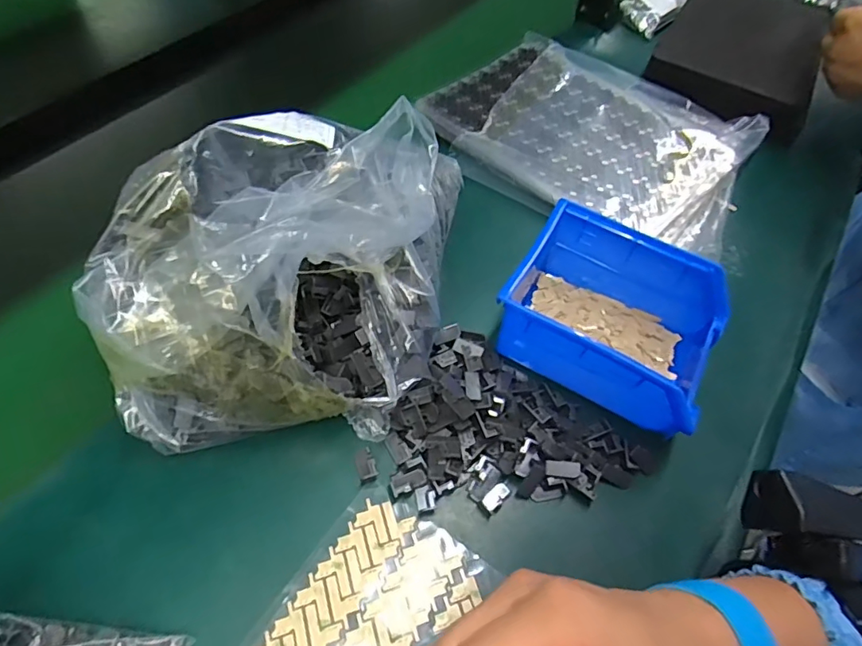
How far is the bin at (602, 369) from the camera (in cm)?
35.3
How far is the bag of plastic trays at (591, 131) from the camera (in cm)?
50.4
